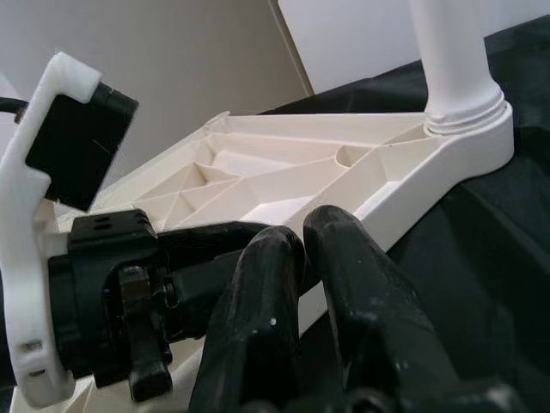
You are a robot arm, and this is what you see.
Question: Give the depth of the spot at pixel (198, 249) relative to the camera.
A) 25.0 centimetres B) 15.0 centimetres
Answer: B) 15.0 centimetres

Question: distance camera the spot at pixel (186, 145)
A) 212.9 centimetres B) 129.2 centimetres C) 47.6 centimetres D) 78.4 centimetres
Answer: C) 47.6 centimetres

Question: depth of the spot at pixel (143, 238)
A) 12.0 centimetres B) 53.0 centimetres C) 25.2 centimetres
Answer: A) 12.0 centimetres

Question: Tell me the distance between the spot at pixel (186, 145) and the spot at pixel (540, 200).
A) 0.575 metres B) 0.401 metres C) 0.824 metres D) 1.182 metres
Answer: B) 0.401 metres

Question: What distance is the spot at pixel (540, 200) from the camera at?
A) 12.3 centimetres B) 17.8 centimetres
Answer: B) 17.8 centimetres

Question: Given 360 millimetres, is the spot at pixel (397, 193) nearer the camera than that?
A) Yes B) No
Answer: A) Yes

